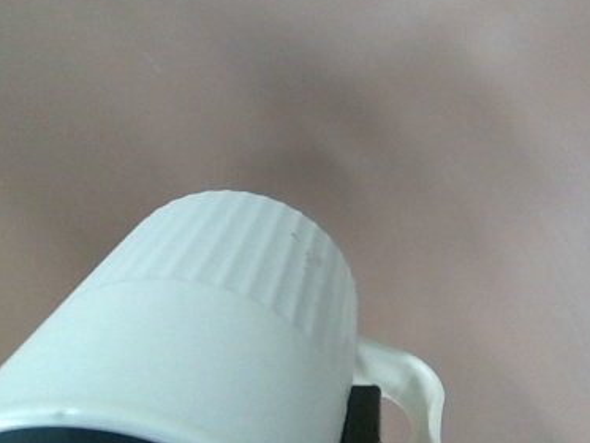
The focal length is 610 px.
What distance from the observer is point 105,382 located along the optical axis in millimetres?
119

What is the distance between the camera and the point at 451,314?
0.341 metres

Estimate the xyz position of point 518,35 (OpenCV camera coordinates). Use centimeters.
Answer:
(12.0, -10.1, 31.4)

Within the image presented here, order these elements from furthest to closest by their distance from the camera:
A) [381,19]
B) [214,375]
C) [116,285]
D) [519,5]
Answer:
[381,19]
[519,5]
[116,285]
[214,375]

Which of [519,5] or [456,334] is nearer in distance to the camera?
[519,5]

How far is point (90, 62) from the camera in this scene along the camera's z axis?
0.396 m

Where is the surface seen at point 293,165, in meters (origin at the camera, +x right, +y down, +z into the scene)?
(0.000, -0.033, 0.362)

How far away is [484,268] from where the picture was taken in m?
0.332

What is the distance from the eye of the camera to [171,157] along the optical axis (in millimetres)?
385

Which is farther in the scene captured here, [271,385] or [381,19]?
[381,19]

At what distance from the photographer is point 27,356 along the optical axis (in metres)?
0.134

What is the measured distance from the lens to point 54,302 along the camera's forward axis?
16.58 inches

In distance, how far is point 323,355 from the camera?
14.6cm

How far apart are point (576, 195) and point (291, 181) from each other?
16.1 centimetres

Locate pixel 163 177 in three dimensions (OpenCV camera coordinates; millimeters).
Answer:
(-79, -27, 388)

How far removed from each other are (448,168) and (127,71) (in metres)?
0.205

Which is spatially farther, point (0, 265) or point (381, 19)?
point (0, 265)

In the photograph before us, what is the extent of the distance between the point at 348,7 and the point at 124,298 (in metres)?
0.254

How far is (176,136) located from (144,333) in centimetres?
26.7

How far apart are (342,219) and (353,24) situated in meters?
0.112

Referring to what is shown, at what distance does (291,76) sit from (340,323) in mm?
225

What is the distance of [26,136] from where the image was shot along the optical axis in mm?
415

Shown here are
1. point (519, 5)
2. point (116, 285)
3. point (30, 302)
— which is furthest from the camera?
point (30, 302)
